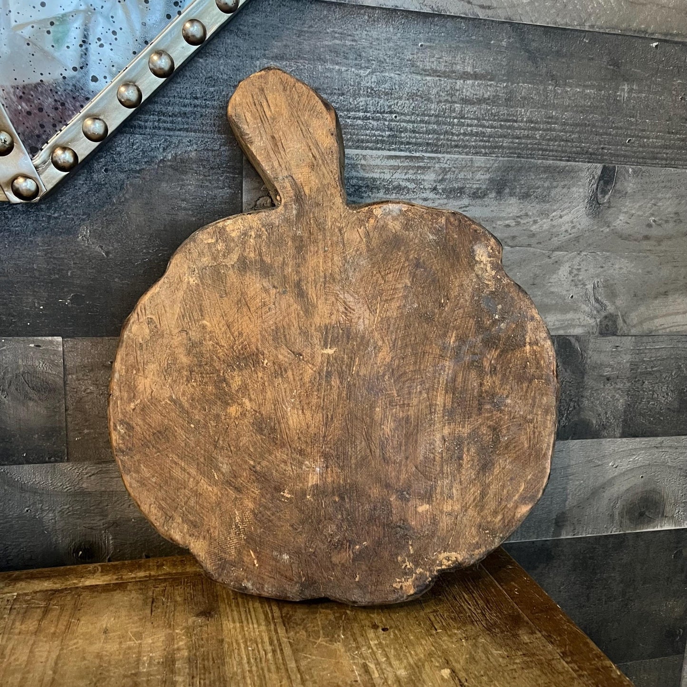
(1) Estimate how far from the lens the wooden cutting board at column 333, row 382 is. Give it in metres. Answer in JSON.
Solution: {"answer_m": 0.730}
(2) Depth estimate for the point at column 508, row 518, please. Give it in metres. Answer in JSON.
Solution: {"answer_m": 0.741}
(3) Does the point at column 19, row 589 lie farther from the camera than the point at column 676, row 140? Answer in JSON.
Solution: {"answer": false}
